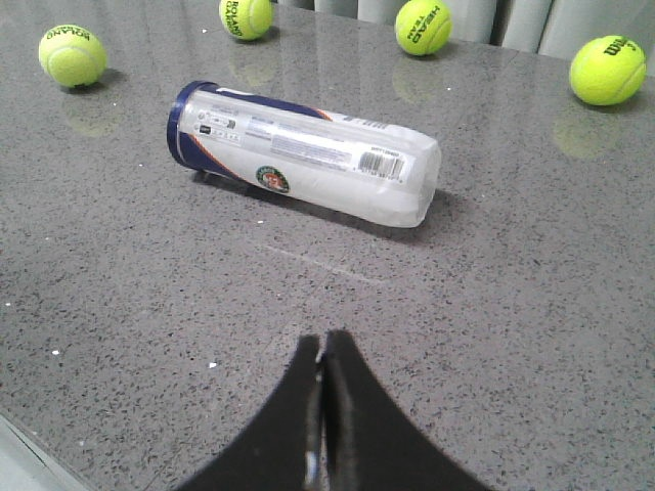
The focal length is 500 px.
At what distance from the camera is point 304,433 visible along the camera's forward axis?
0.07 metres

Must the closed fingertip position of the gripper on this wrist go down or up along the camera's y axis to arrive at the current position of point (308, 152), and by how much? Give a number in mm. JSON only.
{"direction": "up", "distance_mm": 92}

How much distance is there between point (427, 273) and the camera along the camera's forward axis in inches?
14.19

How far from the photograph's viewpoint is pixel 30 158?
0.48 metres

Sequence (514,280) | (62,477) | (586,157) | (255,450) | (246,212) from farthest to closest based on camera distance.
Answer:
(586,157), (246,212), (514,280), (62,477), (255,450)

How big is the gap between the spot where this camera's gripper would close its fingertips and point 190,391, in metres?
0.21

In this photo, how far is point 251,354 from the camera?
0.32m

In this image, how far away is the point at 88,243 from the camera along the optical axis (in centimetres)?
39.4

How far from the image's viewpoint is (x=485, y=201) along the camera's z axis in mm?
417

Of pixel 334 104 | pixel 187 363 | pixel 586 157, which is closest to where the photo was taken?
pixel 187 363

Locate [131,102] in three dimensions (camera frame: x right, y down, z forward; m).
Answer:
(-0.212, -0.144, 0.559)

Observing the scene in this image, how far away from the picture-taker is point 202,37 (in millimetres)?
686

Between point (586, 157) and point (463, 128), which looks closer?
point (586, 157)

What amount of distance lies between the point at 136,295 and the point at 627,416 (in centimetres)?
31.3

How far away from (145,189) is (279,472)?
0.41m

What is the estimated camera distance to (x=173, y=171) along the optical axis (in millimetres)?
462

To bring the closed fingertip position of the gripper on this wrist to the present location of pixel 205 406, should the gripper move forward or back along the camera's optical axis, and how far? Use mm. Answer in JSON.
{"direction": "forward", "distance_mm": 174}

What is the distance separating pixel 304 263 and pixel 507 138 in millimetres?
247

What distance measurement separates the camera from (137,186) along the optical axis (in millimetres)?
447

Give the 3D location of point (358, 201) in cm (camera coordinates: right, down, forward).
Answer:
(2.5, -2.4, 37.0)

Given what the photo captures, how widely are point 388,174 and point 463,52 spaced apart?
1.153 feet

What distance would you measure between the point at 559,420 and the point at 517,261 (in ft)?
0.40

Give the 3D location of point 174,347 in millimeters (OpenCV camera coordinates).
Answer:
(-95, 72, 322)

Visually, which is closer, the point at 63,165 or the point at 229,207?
the point at 229,207

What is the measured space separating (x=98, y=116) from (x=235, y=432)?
397 millimetres

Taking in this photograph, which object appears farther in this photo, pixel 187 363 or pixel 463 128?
pixel 463 128

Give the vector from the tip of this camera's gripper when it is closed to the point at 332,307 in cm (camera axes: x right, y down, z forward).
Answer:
(0.2, 1.8, 22.4)
